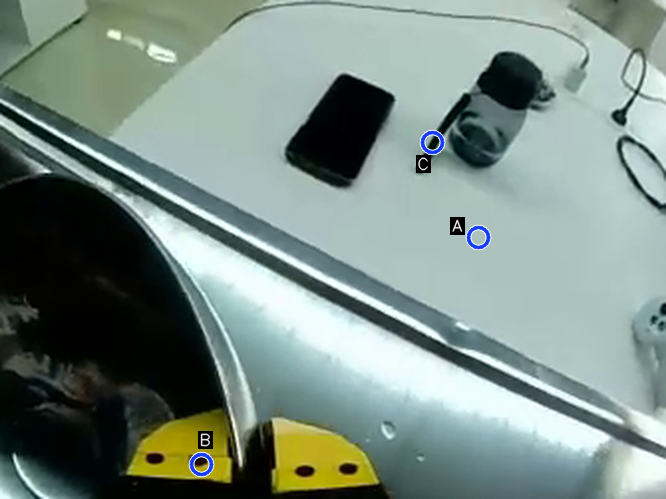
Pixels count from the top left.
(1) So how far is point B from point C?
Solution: 0.432 meters
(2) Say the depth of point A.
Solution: 0.418 meters
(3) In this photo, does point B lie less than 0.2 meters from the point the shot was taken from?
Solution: yes
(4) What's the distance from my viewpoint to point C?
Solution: 0.455 meters
